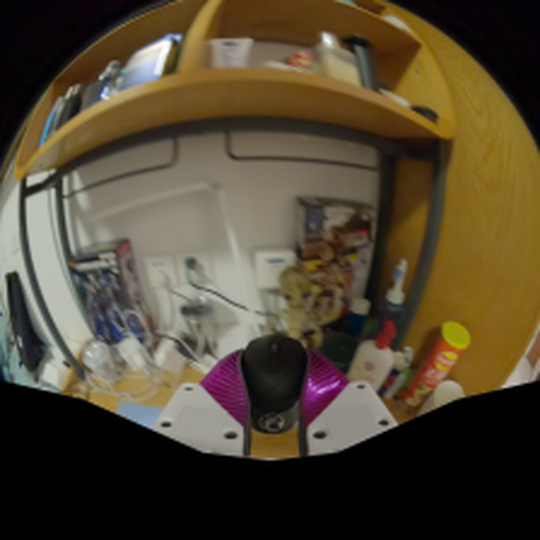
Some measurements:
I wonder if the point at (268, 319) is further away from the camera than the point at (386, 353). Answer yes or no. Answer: yes
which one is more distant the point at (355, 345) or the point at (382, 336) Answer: Probably the point at (355, 345).
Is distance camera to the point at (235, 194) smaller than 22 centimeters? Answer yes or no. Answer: no
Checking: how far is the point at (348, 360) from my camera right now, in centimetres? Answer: Roughly 44.6 centimeters.
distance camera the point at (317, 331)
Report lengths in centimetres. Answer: Roughly 47.7 centimeters from the viewpoint.
